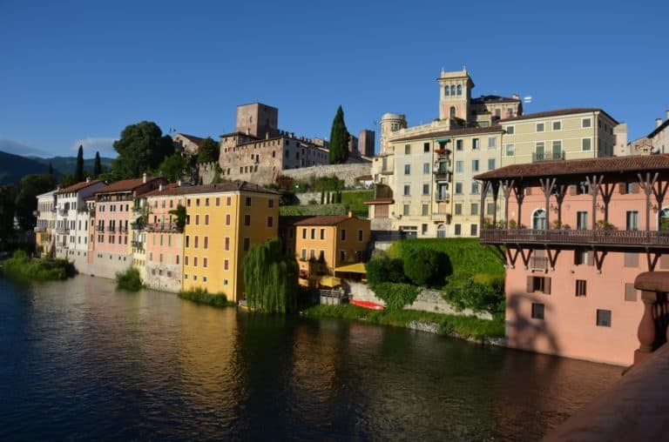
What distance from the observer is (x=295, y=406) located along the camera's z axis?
22312 millimetres

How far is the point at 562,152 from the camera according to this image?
47.8 m

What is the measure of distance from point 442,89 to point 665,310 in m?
75.6

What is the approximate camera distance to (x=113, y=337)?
33.8 metres

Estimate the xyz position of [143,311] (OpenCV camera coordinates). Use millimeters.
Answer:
(-16289, 7681, 43312)

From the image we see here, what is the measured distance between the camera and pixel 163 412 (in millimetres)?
21500

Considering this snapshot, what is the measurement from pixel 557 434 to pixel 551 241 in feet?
99.2

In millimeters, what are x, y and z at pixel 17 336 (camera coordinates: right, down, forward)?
(-20669, 7534, 33188)

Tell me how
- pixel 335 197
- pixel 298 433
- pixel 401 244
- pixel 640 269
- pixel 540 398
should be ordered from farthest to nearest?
pixel 335 197 > pixel 401 244 > pixel 640 269 > pixel 540 398 > pixel 298 433

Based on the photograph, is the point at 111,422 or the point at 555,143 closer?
the point at 111,422

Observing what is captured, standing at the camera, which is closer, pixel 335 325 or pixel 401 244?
pixel 335 325

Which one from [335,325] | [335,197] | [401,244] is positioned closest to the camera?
[335,325]

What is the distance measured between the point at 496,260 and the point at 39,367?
3087 cm

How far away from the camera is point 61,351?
98.6 ft

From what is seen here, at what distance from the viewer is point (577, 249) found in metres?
30.1

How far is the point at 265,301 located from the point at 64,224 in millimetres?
50252

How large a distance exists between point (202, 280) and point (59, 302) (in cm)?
1278

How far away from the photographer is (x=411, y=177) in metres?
54.0

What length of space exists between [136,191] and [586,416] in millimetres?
68176

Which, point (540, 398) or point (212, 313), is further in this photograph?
point (212, 313)

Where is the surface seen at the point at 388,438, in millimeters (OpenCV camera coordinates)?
(2033, 8282, 19297)

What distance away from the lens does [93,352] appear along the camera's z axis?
2983 centimetres

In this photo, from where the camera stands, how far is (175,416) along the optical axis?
69.4ft
